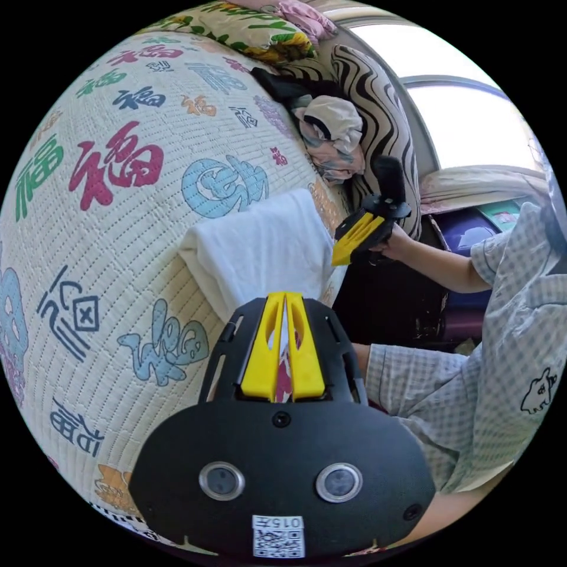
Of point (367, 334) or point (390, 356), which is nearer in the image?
point (390, 356)

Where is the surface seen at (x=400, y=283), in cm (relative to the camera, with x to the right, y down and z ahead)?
(48.1, -2.6, 60.1)

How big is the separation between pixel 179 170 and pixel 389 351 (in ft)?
1.686

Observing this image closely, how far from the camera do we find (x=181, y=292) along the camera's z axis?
13.9cm

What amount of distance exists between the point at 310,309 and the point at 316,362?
0.125 feet

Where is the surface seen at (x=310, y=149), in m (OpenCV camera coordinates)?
(0.069, -0.378, 0.350)

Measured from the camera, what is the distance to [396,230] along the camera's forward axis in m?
0.253

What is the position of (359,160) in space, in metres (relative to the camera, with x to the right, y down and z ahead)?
(0.227, -0.393, 0.384)

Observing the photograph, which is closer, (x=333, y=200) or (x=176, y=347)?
(x=176, y=347)

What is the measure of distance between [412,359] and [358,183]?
0.549m

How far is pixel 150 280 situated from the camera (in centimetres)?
11.7

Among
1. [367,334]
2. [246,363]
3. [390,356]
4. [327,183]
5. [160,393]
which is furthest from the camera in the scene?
[367,334]

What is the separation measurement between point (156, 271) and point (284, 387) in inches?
9.18

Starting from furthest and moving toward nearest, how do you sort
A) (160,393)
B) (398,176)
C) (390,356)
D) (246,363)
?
(390,356) > (398,176) > (160,393) > (246,363)

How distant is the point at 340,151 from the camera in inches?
13.83

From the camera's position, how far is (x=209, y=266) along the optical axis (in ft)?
0.421

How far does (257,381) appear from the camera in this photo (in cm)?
6.4

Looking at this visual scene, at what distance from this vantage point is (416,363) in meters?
0.293

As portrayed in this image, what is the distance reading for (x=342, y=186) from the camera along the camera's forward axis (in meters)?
0.496

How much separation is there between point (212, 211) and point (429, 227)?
822 mm

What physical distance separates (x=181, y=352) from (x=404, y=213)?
1.104 feet

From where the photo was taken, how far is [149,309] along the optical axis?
4.54 inches

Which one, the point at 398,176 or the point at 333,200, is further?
the point at 333,200
